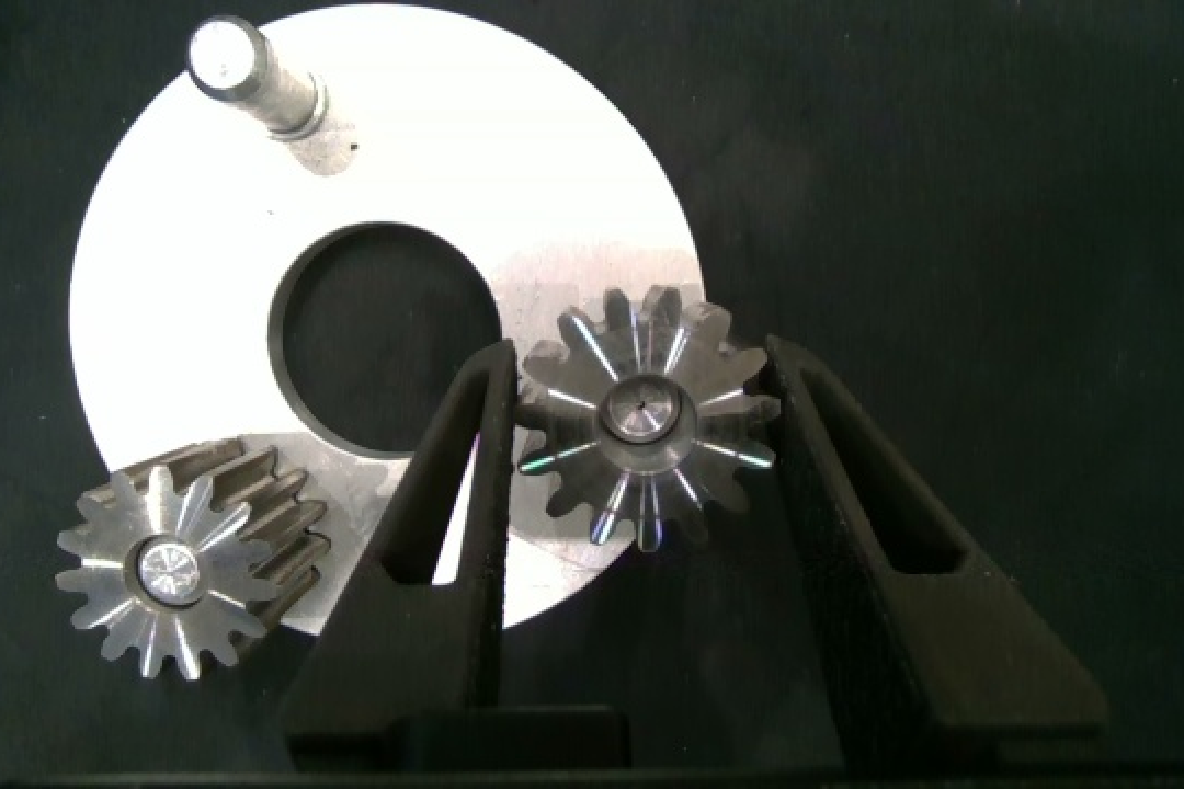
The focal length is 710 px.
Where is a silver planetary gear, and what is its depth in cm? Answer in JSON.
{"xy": [196, 549], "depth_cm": 12.9}
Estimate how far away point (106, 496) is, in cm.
12.8
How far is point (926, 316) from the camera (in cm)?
15.5
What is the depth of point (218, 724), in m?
0.172
